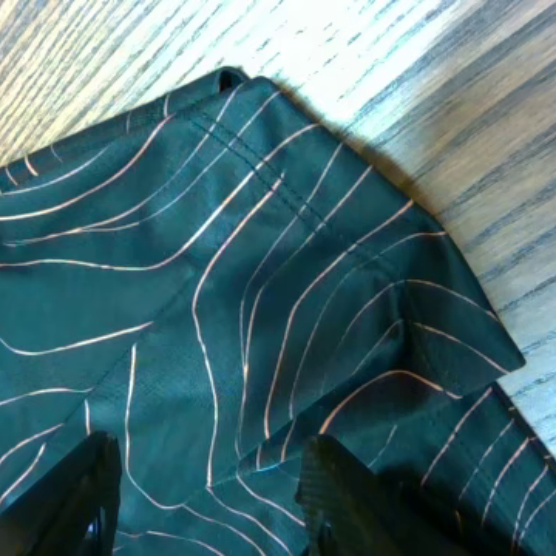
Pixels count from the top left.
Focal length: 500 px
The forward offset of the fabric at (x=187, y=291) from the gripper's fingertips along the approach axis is 62 millimeters.
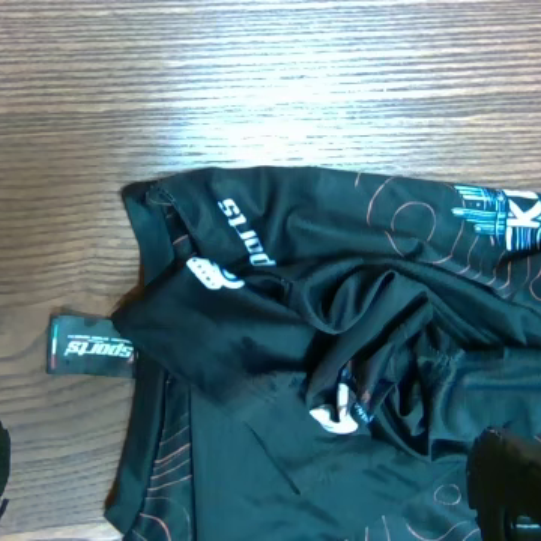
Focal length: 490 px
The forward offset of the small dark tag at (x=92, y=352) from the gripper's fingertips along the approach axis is 131 millimeters.
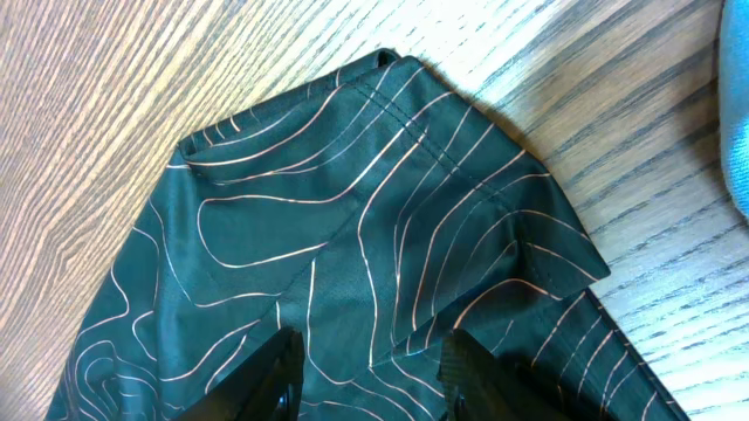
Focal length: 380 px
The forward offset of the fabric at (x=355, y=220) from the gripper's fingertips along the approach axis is 64 millimeters.
